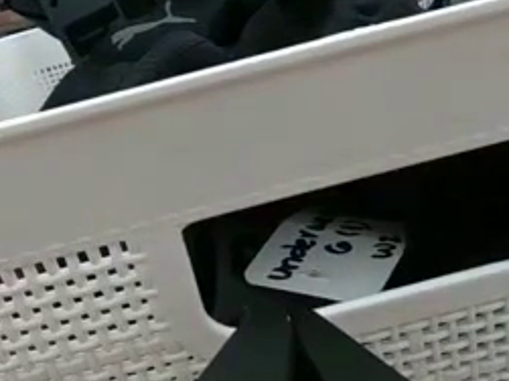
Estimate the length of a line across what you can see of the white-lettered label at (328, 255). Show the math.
Actual span ≈ 3.5 cm
Opposite edges: (264, 246), (394, 265)
Span in pixels = √((394 - 264)² + (265 - 246)²) = 131 px
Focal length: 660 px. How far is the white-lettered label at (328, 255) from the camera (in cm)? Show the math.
Depth = focal length × actual span / span in pixels = 660 × 3.5 / 131 = 17.6 cm
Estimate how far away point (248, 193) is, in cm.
12.0
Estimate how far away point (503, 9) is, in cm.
10.9
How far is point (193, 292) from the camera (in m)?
0.129
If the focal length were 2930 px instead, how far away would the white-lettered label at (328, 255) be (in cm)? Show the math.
Depth = focal length × actual span / span in pixels = 2930 × 3.5 / 131 = 78.3 cm
